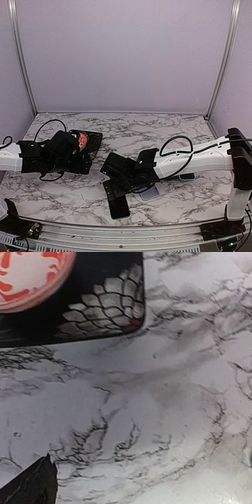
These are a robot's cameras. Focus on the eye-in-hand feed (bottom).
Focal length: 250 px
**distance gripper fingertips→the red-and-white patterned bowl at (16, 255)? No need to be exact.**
23 cm

